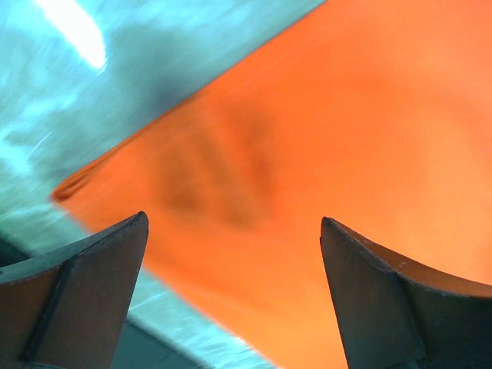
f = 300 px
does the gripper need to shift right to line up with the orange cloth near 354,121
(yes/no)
yes
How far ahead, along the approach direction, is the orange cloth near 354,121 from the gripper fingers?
~3.9 inches
